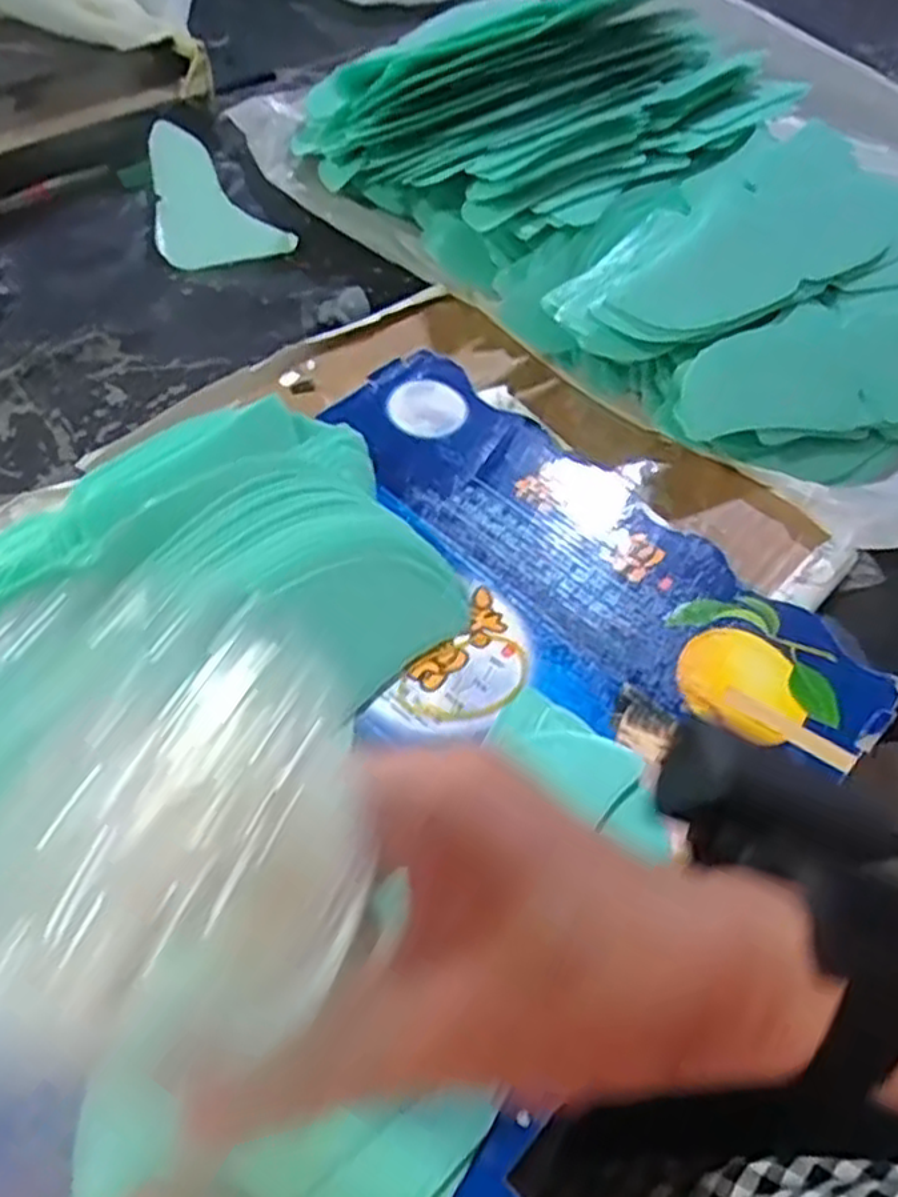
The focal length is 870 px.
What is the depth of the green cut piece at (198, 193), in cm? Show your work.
Endpoints: (154, 123), (288, 254)
Real size: about 12.4 cm
Apparent size = sqrt((288 - 154)^2 + (254 - 123)^2) = 187 px
Distance = focal length * real size / apparent size = 870 * 12.4 / 187 = 57.7 cm
